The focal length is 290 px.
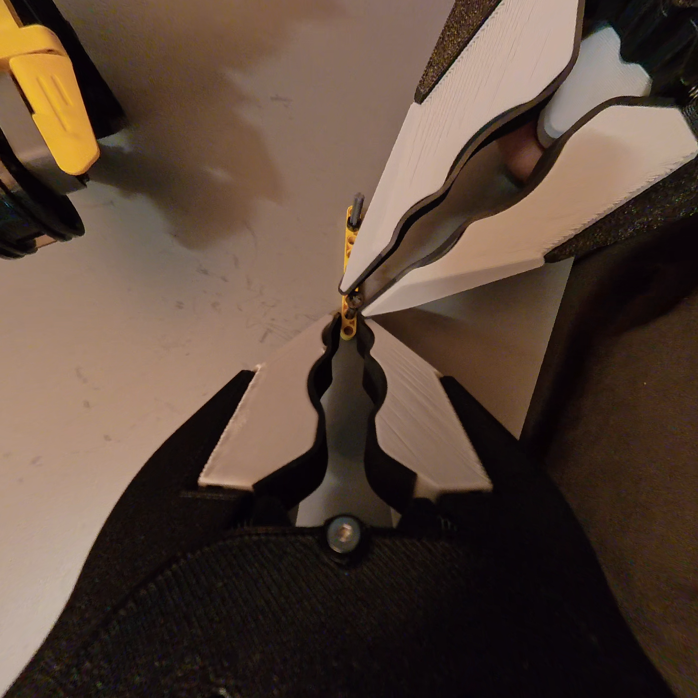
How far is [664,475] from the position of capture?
119mm

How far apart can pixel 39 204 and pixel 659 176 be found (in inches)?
6.76

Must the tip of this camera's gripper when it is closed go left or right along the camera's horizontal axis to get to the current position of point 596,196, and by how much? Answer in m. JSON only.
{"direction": "right", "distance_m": 0.070}

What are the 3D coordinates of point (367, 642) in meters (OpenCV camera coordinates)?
(0.003, 0.041, 0.041)

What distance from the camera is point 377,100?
17.7 cm

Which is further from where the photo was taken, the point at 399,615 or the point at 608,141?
the point at 608,141

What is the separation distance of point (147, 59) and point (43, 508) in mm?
236

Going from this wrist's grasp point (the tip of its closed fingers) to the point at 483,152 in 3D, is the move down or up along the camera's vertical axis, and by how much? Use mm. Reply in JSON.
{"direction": "up", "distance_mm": 106}

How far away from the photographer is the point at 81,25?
0.536 ft

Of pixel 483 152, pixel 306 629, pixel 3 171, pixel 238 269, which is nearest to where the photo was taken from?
pixel 306 629

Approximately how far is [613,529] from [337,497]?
0.393 ft

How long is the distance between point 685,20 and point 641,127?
2.3 cm

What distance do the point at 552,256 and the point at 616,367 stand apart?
3.69 inches

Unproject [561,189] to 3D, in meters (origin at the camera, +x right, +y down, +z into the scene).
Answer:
(0.062, -0.046, 0.085)

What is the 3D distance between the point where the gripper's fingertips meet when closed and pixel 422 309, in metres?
0.04

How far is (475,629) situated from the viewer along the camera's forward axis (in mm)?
42

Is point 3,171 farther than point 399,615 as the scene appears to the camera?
Yes

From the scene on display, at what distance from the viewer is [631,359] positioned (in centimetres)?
14.0

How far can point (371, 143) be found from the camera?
172 millimetres

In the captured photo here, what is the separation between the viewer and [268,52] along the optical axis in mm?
174

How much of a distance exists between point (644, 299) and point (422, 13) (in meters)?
0.22

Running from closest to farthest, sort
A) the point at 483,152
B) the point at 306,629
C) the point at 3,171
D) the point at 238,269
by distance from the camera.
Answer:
the point at 306,629
the point at 3,171
the point at 238,269
the point at 483,152

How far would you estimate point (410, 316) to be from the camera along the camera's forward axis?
0.16 metres

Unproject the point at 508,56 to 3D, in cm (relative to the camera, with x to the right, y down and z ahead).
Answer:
(4.3, -7.9, 8.0)

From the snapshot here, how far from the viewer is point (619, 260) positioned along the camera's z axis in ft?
0.55

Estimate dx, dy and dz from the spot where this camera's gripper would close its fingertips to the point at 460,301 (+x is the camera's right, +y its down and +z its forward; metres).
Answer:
(0.062, -0.012, 0.011)
